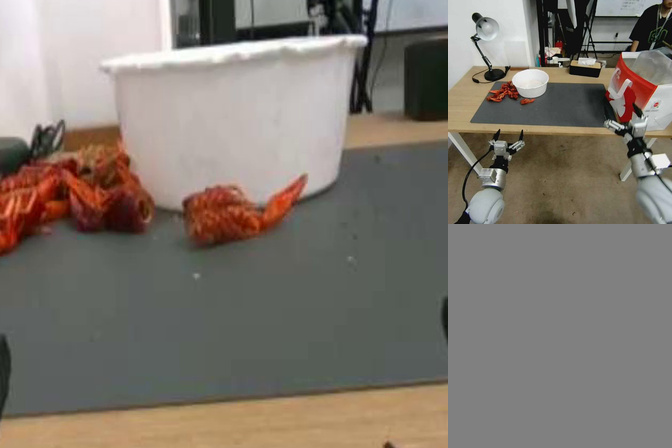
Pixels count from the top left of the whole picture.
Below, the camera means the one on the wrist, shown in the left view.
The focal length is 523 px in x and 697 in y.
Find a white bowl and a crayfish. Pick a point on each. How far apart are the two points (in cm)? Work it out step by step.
White bowl: pixel (239, 121), depth ≈ 36.9 cm
Crayfish: pixel (20, 208), depth ≈ 38.9 cm
Offset in the image plane ≈ 16.6 cm
Depth offset = 38.9 - 36.9 = 2.0 cm
Total distance = sqrt(offset in the image plane^2 + depth offset^2) = sqrt(16.6^2 + 2.0^2) = 16.7 cm
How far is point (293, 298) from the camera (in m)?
0.272
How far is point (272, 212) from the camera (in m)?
0.360
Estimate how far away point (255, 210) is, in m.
0.360
